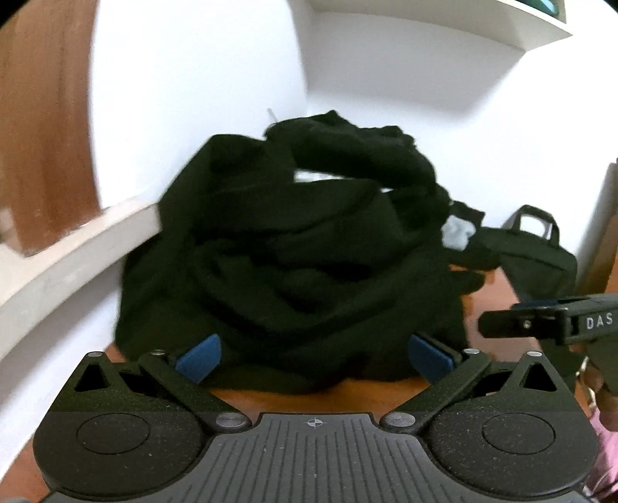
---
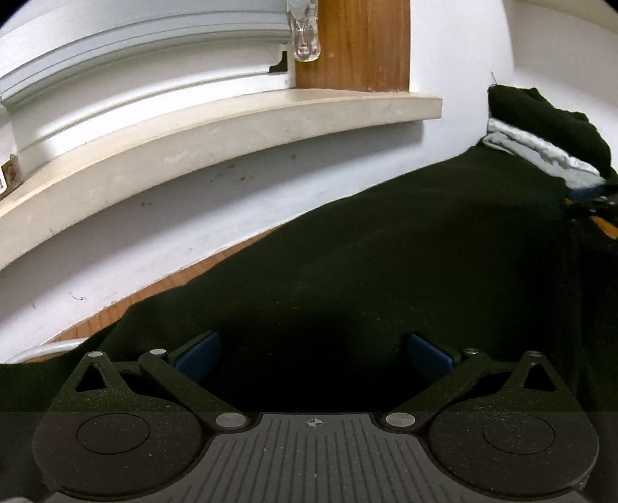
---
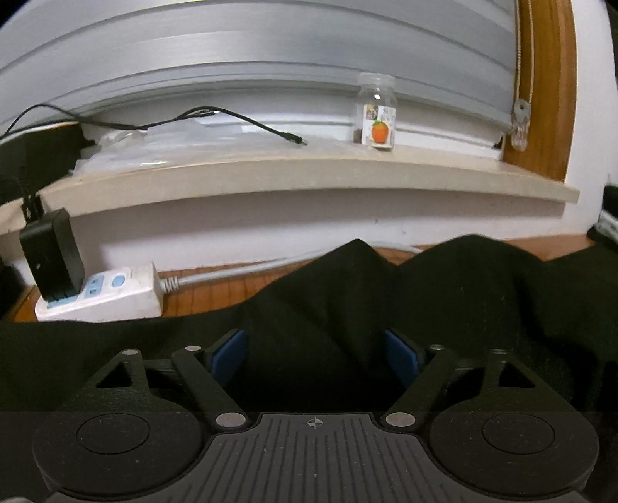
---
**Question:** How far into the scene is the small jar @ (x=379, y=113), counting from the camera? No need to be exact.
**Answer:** The depth is 11 inches.

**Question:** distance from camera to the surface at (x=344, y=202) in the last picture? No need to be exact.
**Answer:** Approximately 12 inches.

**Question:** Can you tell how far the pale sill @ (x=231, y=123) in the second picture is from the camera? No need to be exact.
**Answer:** Close to 6 inches.

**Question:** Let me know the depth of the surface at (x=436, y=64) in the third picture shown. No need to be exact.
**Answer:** Estimated at 12 inches.

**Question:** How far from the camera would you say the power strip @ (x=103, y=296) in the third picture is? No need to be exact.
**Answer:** It's roughly 7 inches from the lens.

